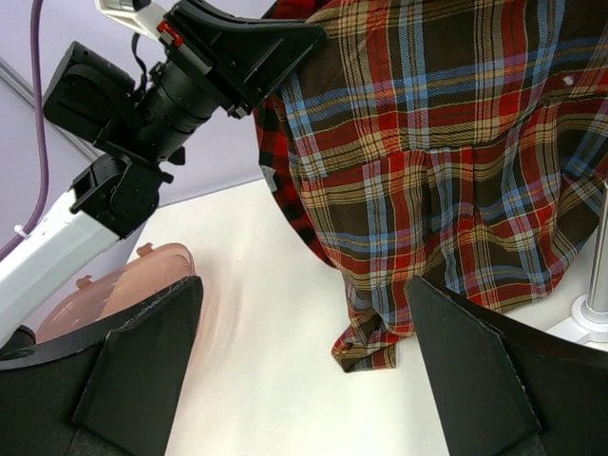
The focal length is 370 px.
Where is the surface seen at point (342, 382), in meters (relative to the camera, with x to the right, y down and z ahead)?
(0.055, 0.235, 0.581)

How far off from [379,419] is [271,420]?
6.94 inches

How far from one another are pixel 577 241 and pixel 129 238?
109.8 cm

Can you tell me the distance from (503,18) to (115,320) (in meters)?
0.388

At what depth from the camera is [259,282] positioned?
790 mm

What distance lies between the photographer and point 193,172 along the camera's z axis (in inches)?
42.60

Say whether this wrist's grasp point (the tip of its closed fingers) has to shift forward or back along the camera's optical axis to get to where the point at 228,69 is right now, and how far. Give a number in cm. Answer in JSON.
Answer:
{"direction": "forward", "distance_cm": 16.2}

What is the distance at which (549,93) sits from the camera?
399mm

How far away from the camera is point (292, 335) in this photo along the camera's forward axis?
672 mm

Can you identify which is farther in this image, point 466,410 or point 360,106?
point 360,106

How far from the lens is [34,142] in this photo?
2.993ft

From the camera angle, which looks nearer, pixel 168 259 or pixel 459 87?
pixel 459 87

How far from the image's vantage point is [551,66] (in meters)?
0.368

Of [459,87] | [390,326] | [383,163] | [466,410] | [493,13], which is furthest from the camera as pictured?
[390,326]

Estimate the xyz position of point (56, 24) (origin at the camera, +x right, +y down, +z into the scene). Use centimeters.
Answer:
(-53.0, -43.9, 77.6)

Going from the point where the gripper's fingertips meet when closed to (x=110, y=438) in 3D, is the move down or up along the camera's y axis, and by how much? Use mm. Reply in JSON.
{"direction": "down", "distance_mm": 27}

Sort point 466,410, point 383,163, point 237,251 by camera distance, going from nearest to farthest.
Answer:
point 466,410, point 383,163, point 237,251

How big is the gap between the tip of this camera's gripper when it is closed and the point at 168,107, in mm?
258

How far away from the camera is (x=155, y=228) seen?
111.6 centimetres

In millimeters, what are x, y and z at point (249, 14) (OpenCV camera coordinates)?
(-114, -427, 725)

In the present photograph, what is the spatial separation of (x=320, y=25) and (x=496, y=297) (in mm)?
433

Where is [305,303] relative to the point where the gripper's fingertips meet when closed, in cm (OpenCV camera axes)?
(-0.2, 11.6, 55.5)

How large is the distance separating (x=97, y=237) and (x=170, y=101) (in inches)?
6.04

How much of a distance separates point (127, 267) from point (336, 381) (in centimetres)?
54.9

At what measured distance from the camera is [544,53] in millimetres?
351

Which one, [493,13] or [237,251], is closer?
[493,13]

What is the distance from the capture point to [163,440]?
11.4 cm
